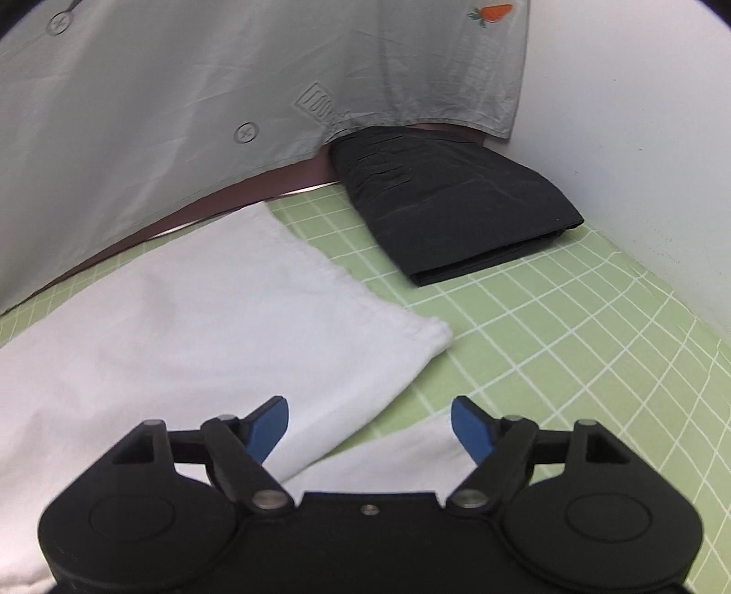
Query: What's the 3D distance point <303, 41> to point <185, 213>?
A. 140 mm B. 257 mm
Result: B. 257 mm
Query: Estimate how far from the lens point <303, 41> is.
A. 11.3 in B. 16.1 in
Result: A. 11.3 in
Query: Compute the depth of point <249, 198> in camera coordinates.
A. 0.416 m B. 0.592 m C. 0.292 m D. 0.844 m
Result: A. 0.416 m
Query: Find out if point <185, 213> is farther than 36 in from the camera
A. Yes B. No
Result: B. No
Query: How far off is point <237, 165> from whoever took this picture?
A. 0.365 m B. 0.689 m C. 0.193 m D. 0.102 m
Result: A. 0.365 m
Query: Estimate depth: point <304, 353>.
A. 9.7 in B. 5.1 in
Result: A. 9.7 in
